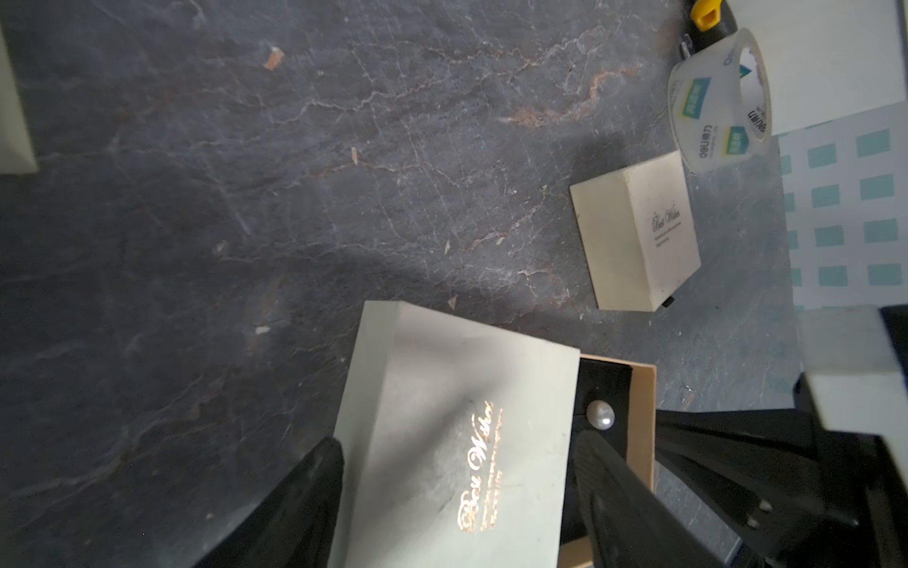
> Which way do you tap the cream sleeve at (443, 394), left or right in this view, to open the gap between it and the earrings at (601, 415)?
left
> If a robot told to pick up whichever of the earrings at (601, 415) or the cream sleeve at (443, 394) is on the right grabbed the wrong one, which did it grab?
the cream sleeve
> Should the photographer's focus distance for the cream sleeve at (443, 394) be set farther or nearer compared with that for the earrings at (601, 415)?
nearer
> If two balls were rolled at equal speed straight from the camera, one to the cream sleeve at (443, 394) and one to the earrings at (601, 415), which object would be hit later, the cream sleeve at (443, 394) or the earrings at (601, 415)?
the earrings
